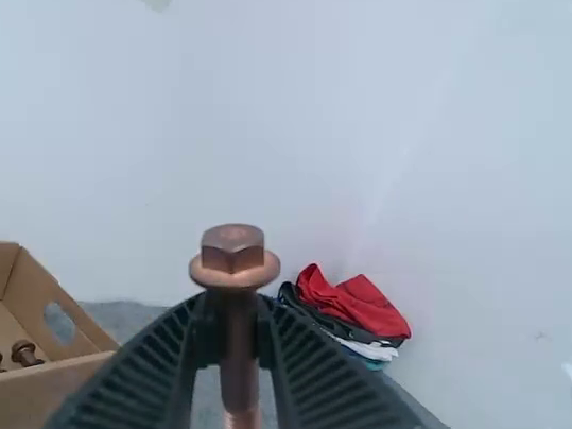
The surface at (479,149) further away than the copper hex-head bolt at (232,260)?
yes
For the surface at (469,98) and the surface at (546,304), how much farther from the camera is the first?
4.6 inches
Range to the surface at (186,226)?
24.2 inches
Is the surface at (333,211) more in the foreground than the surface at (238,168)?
no
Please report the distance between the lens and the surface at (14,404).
12.3 inches
